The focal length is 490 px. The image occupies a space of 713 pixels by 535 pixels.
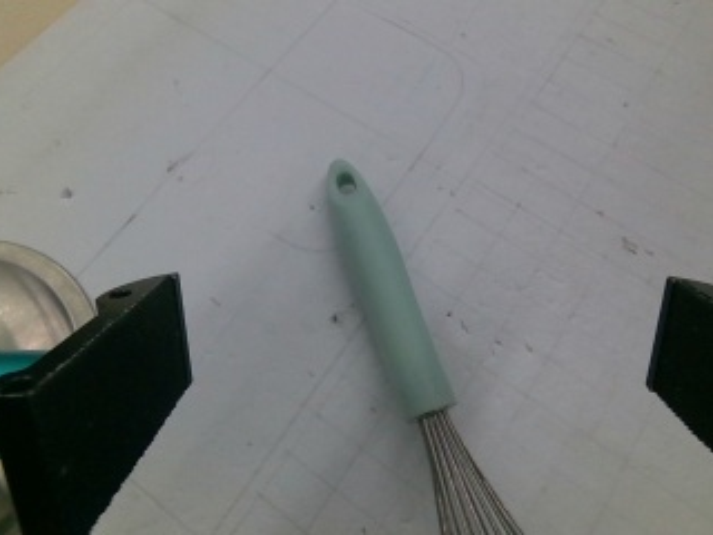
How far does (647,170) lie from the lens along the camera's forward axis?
24.3 cm

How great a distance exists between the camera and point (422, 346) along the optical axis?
19.3cm

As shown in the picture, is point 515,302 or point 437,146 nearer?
point 515,302

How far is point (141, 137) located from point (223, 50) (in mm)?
70

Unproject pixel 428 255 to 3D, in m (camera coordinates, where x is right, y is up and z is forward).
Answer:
(0.035, 0.006, 0.232)

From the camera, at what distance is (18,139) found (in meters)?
0.264

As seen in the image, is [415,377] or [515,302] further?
[515,302]

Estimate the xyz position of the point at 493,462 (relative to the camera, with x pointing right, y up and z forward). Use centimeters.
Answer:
(5.7, -8.1, 20.0)

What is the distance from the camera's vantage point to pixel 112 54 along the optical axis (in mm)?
281

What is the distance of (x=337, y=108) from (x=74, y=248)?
15.2cm

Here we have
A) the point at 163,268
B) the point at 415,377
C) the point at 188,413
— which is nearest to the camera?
the point at 415,377

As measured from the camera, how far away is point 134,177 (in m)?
0.253

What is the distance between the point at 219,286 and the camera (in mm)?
231

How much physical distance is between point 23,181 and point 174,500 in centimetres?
18.0

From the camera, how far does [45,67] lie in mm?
280

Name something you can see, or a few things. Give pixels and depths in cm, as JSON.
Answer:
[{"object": "handle", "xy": [388, 295], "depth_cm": 20.3}]

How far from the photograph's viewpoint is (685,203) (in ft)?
0.775

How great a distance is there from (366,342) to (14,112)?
9.15 inches
